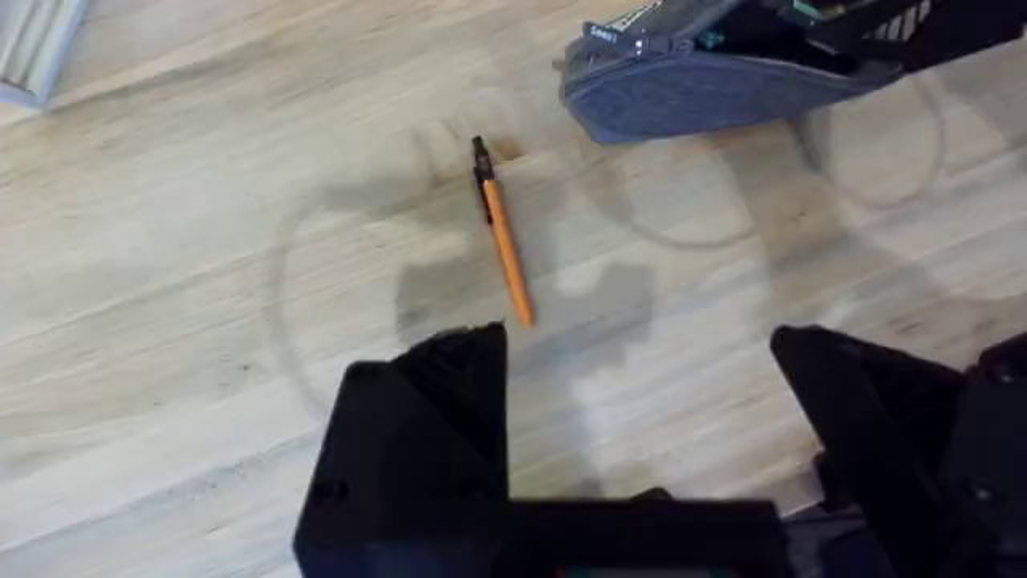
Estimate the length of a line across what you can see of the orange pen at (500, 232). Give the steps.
Actual size ≈ 14.3 cm
Edges: (474, 139), (527, 324)
Size in the image = √((527 - 474)² + (324 - 139)²) = 192 px
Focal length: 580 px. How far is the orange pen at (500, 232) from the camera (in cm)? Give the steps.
Distance = focal length · actual size / size in the image = 580 · 14.3 / 192 = 43.2 cm
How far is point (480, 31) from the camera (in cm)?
42.8
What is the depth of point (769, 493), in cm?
49.4
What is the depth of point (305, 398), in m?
0.438
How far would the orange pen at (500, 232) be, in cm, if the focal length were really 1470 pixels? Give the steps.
Distance = focal length · actual size / size in the image = 1470 · 14.3 / 192 = 109.5 cm
